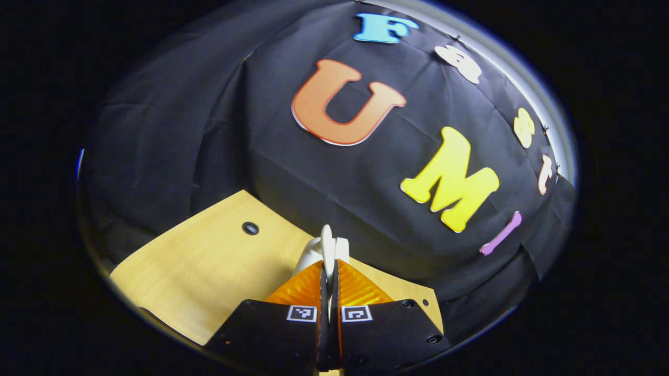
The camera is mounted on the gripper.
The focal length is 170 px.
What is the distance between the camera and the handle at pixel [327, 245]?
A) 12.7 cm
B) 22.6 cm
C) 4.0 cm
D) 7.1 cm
A)
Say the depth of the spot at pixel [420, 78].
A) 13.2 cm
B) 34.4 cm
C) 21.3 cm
B)
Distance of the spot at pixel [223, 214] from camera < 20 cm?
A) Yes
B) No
B)
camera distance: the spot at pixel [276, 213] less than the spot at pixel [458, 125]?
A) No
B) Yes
A)
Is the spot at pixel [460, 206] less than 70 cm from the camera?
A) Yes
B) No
A)
